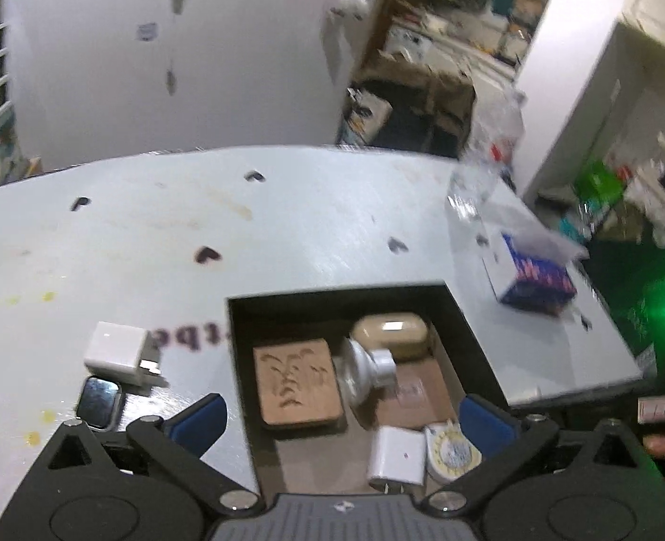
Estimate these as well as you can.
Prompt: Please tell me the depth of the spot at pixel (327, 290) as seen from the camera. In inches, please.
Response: Approximately 10.9 inches.

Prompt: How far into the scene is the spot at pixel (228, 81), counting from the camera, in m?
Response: Close to 0.941 meters.

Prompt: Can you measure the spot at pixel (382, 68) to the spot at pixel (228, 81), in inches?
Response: Looks like 18.5 inches.

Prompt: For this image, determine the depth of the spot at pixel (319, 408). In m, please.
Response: I'd estimate 0.253 meters.

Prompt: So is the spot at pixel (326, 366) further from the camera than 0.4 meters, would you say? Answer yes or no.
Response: no

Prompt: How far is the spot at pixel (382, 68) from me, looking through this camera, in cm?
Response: I'd say 97.7 centimeters.

